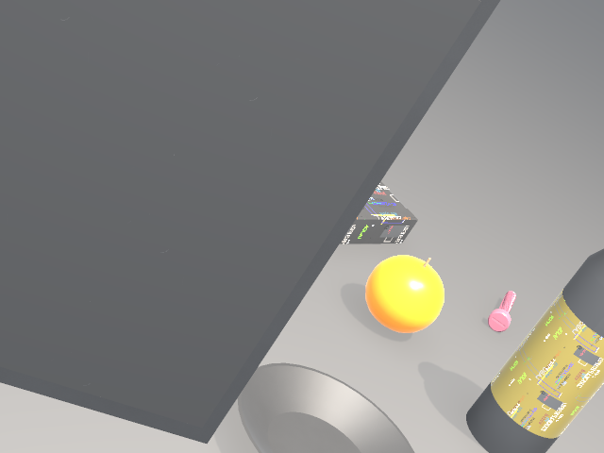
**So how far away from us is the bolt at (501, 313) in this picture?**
1.27 m.

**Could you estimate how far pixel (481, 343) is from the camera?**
1.24 m.

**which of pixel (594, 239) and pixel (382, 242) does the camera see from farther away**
Pixel (594, 239).

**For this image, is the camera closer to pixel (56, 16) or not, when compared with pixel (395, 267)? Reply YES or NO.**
YES.

